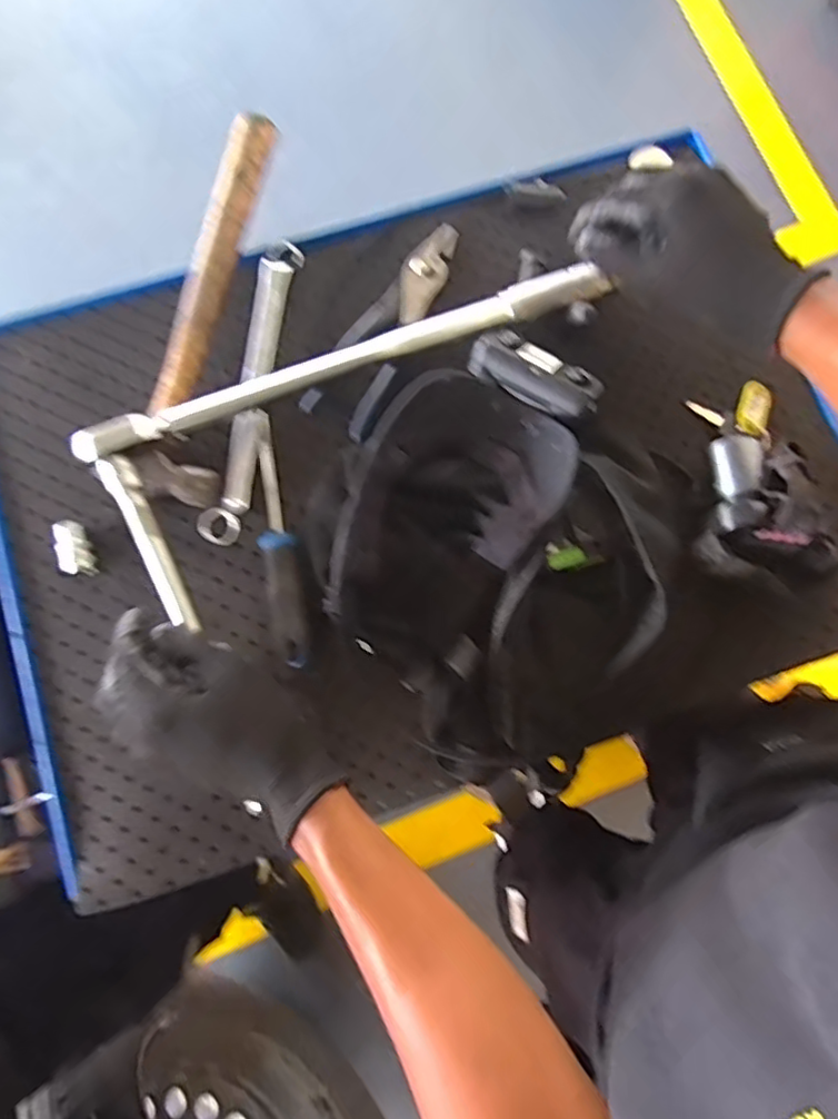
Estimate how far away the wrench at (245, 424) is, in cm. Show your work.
Opposite edges: (260, 257), (237, 540)
Physical size across the view ~ 23.1 cm
Size in the image = sqrt((260 - 237)**2 + (540 - 257)**2) = 284 px
Focal length ~ 670 px
Depth = focal length * physical size / size in the image = 670 * 23.1 / 284 = 54.5 cm
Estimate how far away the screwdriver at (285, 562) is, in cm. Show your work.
Opposite edges: (263, 425), (296, 669)
Physical size across the view ~ 19.1 cm
Size in the image = sqrt((296 - 263)**2 + (669 - 425)**2) = 246 px
Depth = focal length * physical size / size in the image = 670 * 19.1 / 246 = 52.0 cm
